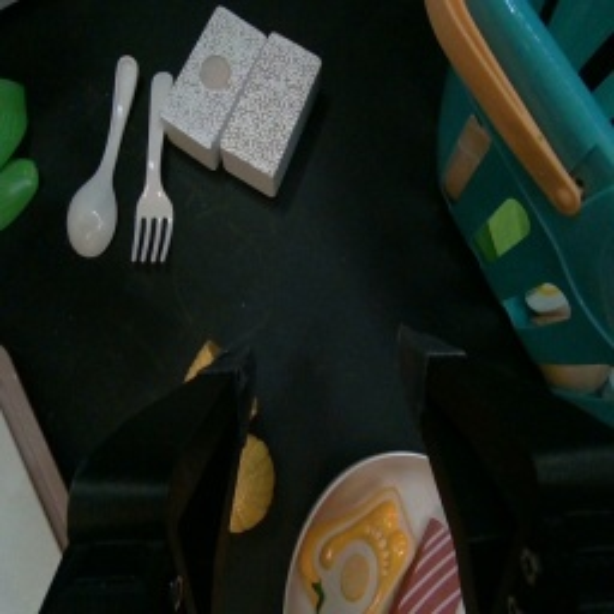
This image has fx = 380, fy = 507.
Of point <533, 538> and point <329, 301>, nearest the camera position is point <533, 538>.
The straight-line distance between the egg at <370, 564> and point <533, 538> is 14 centimeters.
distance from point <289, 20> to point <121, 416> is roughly 23 centimeters
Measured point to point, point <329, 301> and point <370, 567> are 11 centimeters apart.
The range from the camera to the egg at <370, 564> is 20 centimeters.
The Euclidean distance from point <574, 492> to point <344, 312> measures 17 centimeters.
